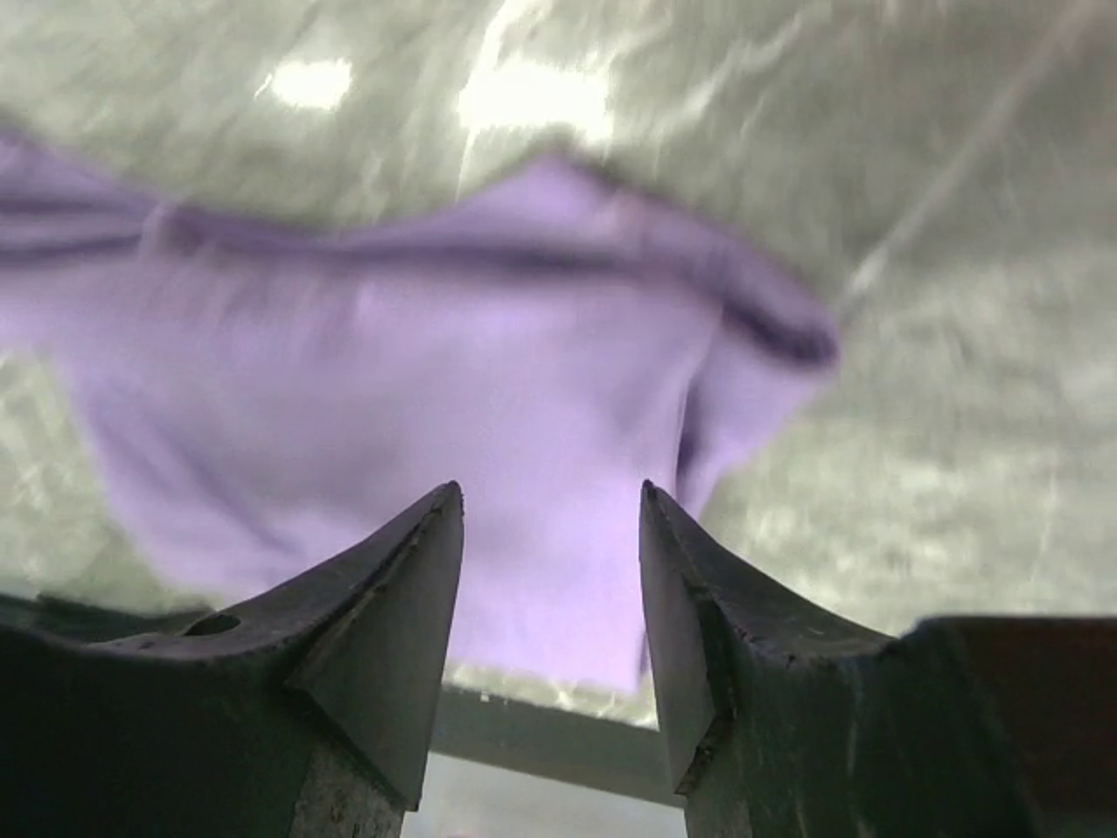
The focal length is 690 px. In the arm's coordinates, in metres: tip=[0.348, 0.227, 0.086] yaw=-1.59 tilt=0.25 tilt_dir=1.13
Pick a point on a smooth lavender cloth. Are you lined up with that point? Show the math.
Smooth lavender cloth: pixel (552, 341)
Spot straight below the gripper: (594, 365)
Error right in the image ≈ -0.011 m
Error up in the image ≈ 0.007 m
Image right, in the arm's axes = (cos(yaw), sin(yaw)) = (cos(-1.59), sin(-1.59)) = (-0.019, -1.000)
Image up, in the arm's axes = (-sin(yaw), cos(yaw)) = (1.000, -0.019)
Move = error right × image right + error up × image up = -0.011 × (-0.019, -1.000) + 0.007 × (1.000, -0.019) = (0.007, 0.011) m
New position = tip + move = (0.348, 0.227) + (0.007, 0.011) = (0.355, 0.238) m
Length of the move = √(0.007² + 0.011²) = 0.013 m
Lined up (within 0.02 m)? 0.013 < 0.02, so yes
